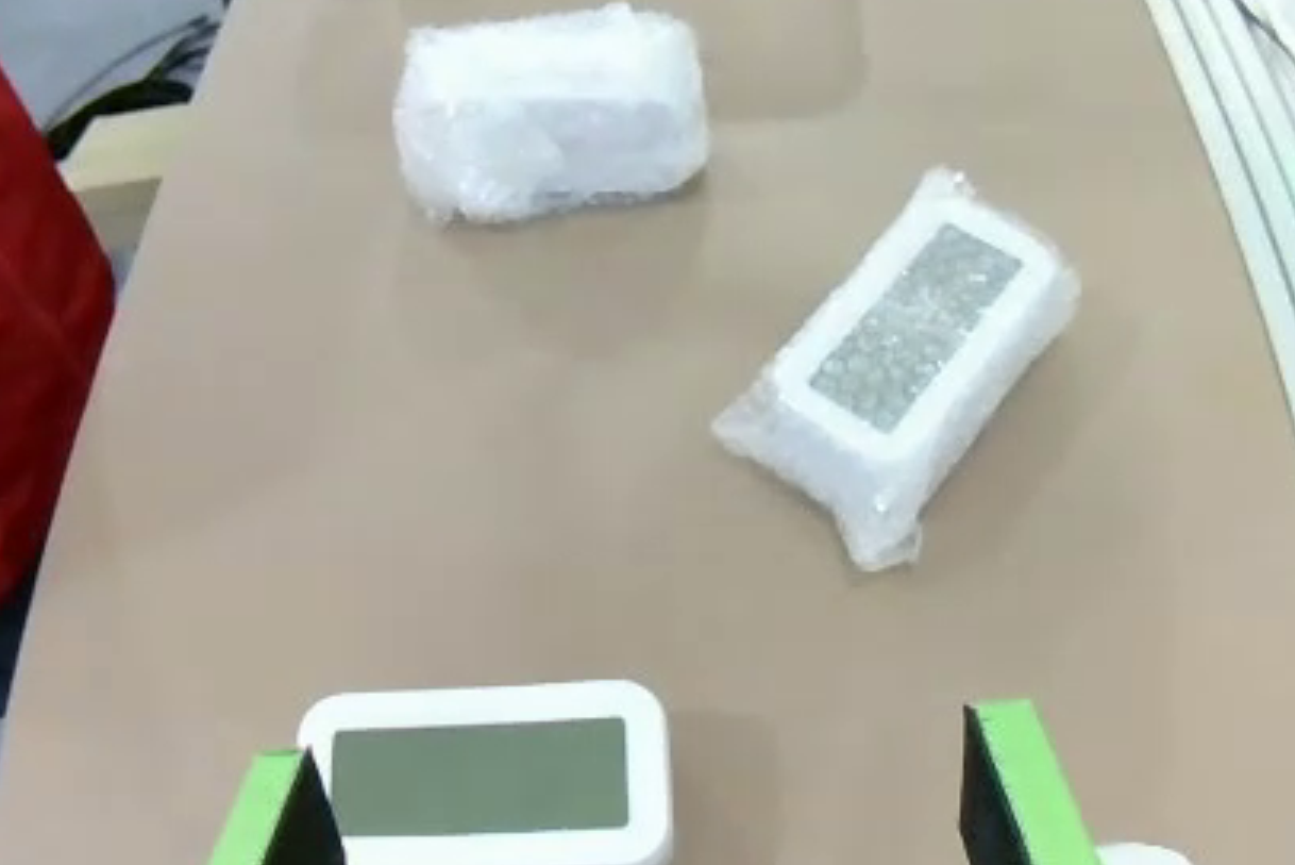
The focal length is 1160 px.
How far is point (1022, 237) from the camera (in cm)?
48.9
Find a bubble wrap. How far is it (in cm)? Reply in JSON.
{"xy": [527, 116], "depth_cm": 53.3}
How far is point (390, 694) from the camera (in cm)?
41.9
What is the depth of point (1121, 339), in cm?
52.4
